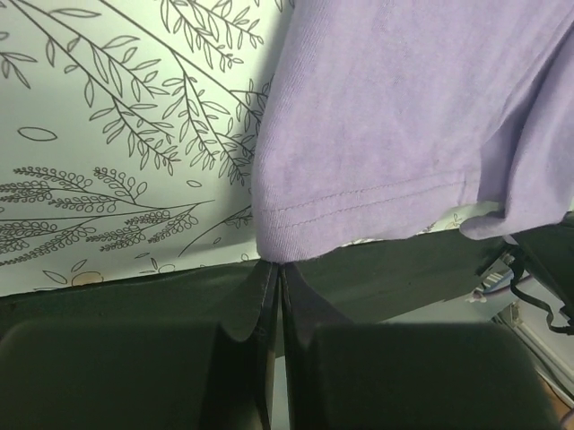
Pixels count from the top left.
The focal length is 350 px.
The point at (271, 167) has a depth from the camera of 12 cm.
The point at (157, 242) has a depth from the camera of 13 cm.
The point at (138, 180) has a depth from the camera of 11 cm.
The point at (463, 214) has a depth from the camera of 25 cm.
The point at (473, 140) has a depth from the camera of 18 cm.
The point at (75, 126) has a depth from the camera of 9 cm.
